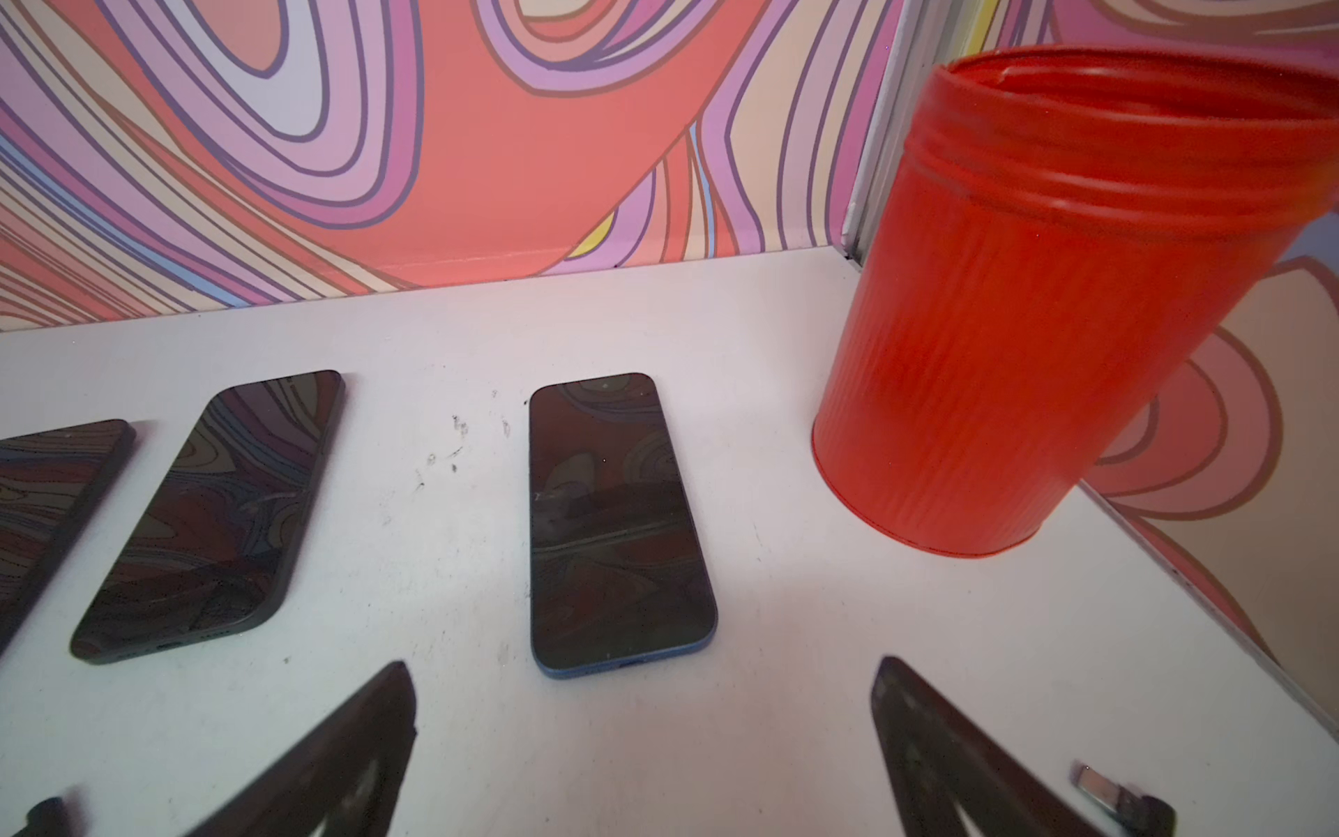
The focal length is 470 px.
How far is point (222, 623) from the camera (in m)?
0.181
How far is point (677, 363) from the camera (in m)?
0.304
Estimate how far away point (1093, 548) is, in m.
0.207
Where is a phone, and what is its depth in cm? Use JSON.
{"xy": [197, 579], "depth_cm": 19.4}
